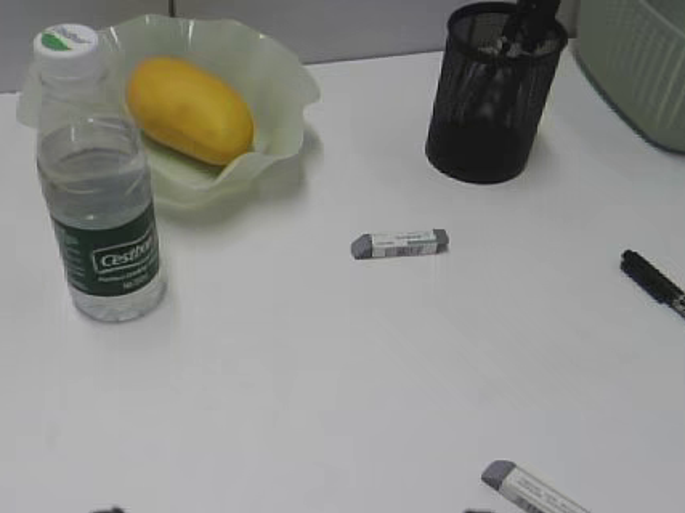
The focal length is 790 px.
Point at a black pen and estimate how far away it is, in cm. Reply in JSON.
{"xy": [637, 268], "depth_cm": 52.5}
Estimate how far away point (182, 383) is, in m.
0.461
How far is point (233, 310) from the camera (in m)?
0.502
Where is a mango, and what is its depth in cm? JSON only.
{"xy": [182, 105], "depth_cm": 56.6}
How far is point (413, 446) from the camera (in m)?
0.437
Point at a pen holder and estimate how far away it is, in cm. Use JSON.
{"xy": [494, 80], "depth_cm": 53.5}
